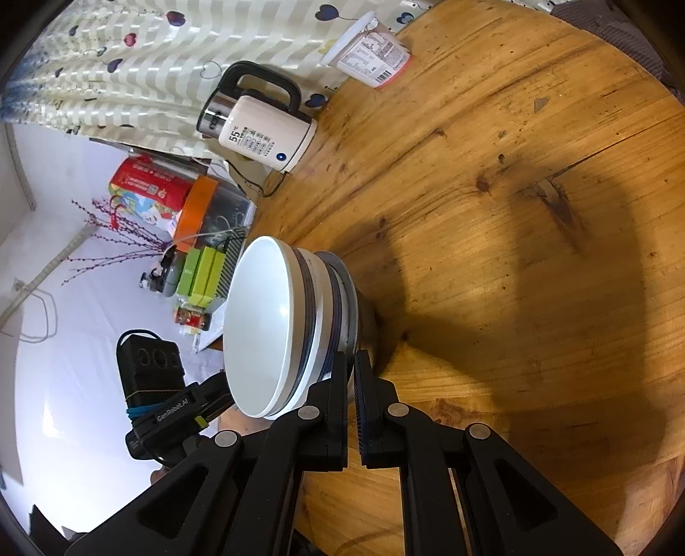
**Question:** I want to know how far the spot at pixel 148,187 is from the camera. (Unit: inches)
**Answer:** 25.4 inches.

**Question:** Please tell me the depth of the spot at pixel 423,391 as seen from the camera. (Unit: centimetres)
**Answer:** 13.5 centimetres.

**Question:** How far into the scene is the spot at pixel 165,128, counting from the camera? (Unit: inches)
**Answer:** 19.8 inches.

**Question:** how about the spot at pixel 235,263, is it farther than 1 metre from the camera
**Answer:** No.

